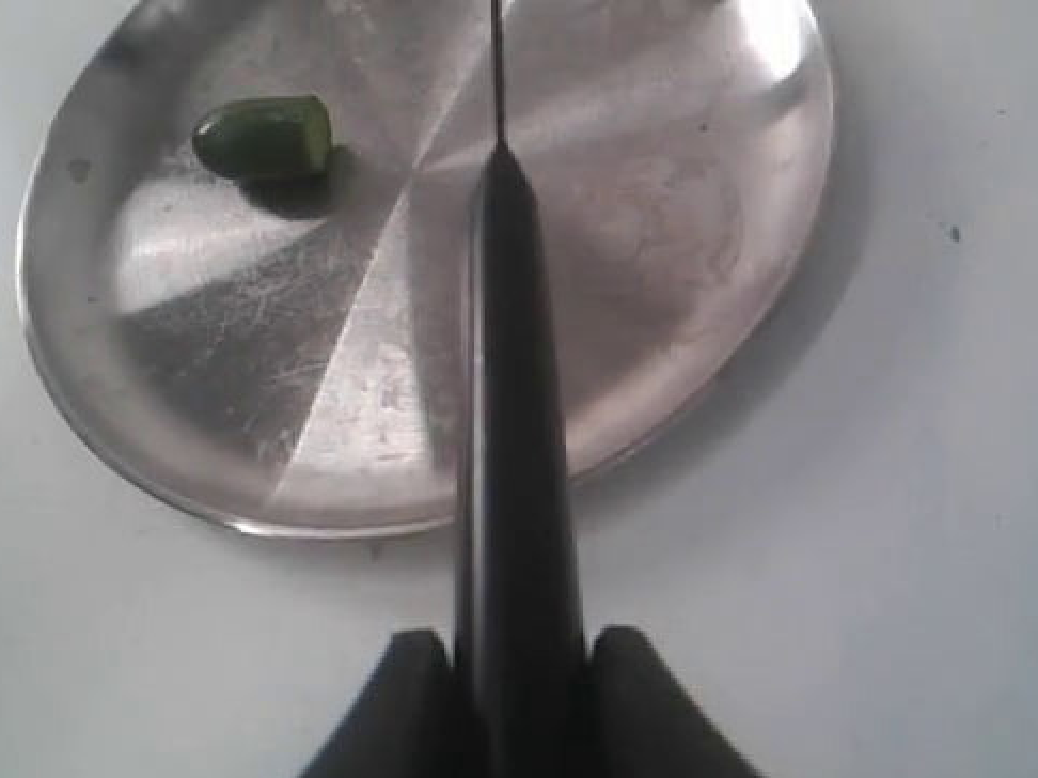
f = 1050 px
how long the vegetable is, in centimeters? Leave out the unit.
4.6
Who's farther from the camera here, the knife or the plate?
plate
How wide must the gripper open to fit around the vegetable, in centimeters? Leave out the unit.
2.7
